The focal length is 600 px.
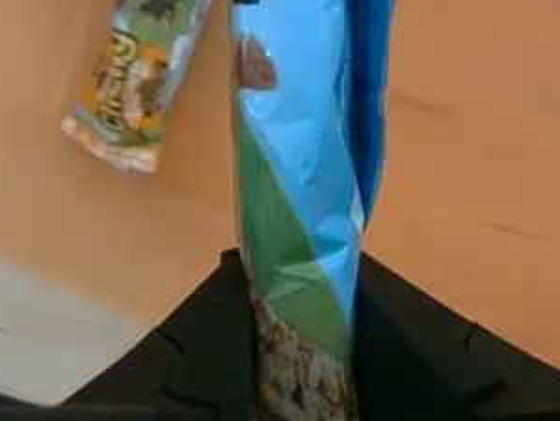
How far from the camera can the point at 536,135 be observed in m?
0.207

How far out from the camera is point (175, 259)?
0.782ft

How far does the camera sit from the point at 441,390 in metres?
0.067

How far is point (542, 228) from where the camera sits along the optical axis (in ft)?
0.718

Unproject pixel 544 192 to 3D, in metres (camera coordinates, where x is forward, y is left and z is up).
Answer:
(0.214, -0.091, 0.006)

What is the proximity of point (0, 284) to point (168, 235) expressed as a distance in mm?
80

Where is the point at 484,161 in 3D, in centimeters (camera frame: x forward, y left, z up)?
(21.2, -7.0, 1.7)

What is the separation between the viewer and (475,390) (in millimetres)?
63

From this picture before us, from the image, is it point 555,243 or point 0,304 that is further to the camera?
point 0,304

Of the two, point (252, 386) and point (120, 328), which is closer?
point (252, 386)

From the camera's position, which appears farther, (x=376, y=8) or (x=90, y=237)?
(x=90, y=237)

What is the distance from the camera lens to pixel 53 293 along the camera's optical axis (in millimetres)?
252

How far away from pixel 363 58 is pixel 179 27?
0.372ft

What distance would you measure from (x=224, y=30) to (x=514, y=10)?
0.094 m

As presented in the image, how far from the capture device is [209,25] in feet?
0.665

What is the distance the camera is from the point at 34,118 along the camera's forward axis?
0.734ft

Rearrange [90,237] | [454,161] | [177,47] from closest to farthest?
[177,47]
[454,161]
[90,237]

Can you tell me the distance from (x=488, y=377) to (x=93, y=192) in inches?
7.59

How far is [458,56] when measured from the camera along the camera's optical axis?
0.200 metres

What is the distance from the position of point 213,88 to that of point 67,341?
0.429 ft

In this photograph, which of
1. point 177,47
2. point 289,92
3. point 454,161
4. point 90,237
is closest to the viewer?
point 289,92

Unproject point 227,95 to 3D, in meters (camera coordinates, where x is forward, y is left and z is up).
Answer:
(0.211, 0.019, 0.040)
